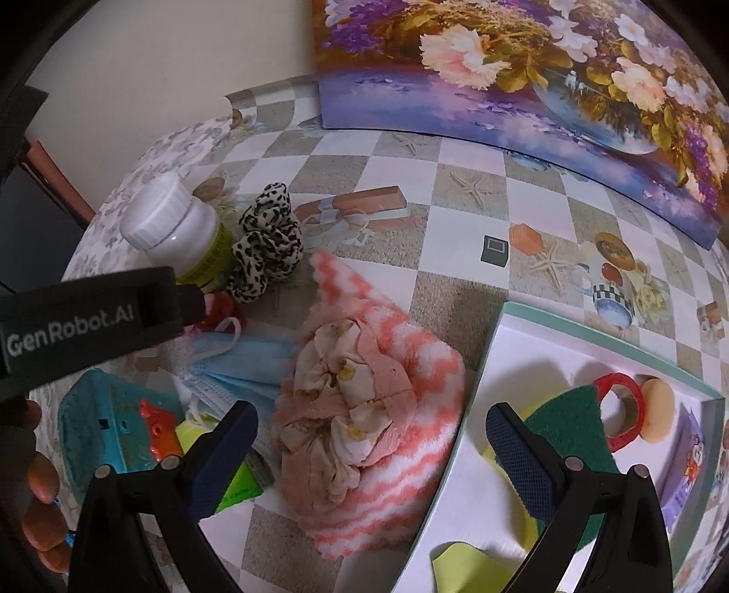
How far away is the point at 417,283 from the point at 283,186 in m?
0.115

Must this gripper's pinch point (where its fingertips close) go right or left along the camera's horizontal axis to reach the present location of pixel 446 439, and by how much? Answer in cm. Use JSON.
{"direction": "right", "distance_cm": 3.6}

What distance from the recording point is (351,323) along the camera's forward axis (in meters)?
0.138

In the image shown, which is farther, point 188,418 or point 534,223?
point 534,223

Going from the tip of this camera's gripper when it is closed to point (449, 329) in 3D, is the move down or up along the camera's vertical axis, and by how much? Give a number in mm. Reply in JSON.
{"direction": "up", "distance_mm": 31}

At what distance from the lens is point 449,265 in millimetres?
189

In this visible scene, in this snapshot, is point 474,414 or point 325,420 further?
point 474,414

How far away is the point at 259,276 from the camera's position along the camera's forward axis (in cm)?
16.4

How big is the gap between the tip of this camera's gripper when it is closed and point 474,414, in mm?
66

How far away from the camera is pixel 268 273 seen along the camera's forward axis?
0.179 metres

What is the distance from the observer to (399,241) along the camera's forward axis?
201 millimetres

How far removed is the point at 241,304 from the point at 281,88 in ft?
1.028

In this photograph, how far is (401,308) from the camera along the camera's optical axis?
0.182m

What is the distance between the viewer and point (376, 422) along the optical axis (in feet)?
0.374

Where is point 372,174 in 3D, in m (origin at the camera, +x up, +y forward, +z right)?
(0.135, 0.232, 0.003)

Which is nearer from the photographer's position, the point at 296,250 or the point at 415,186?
the point at 296,250

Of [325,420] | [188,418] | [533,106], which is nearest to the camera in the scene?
[325,420]

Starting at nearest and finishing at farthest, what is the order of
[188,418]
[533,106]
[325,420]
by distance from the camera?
[325,420], [188,418], [533,106]

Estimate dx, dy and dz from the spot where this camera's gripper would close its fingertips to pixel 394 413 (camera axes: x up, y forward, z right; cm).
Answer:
(-0.4, -1.3, 1.0)

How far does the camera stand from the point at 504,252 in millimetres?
188

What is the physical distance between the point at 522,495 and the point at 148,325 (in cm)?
12.7

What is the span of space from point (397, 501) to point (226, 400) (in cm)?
11.3

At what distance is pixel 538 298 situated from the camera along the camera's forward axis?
173mm

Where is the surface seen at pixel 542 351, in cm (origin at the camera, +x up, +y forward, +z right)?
(-1.9, 15.6, 11.2)

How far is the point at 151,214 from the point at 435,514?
230mm

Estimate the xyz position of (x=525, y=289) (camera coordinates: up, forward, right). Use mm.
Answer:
(23, 177, 111)

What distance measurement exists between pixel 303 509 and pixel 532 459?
10.2 centimetres
